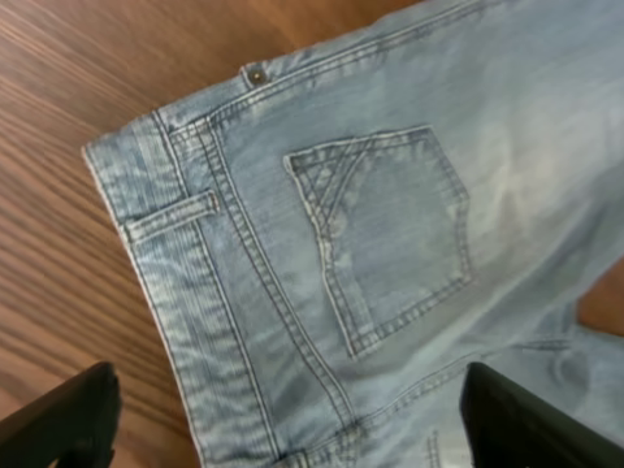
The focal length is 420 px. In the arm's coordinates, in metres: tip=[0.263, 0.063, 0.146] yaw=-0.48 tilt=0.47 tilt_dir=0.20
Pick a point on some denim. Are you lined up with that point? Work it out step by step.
Denim: at (378, 203)
Where the gripper would land: (191, 249)
Offset right in the image ≈ 0.124 m
Offset up in the image ≈ 0.024 m
Image right, in the arm's axes = (cos(yaw), sin(yaw)) = (cos(-0.48), sin(-0.48)) = (0.887, -0.462)
Image up, in the arm's axes = (-sin(yaw), cos(yaw)) = (0.462, 0.887)
Move = offset right × image right + offset up × image up = 0.124 × (0.887, -0.462) + 0.024 × (0.462, 0.887) = (0.121, -0.036) m
New position = tip + move = (0.263, 0.063) + (0.121, -0.036) = (0.384, 0.027) m
Length of the move = √(0.121² + (-0.036)²) = 0.126 m
Lined up (within 0.02 m)? 0.126 ≥ 0.02, so no
